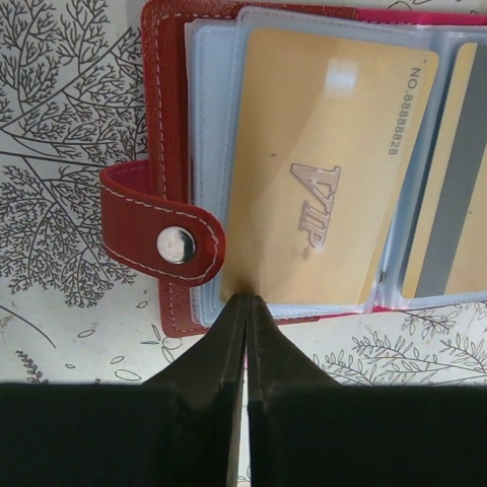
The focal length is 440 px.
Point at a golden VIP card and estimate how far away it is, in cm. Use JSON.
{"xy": [333, 98], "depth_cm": 11.9}
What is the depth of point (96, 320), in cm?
14.6
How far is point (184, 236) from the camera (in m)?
0.107
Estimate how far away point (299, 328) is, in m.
0.169
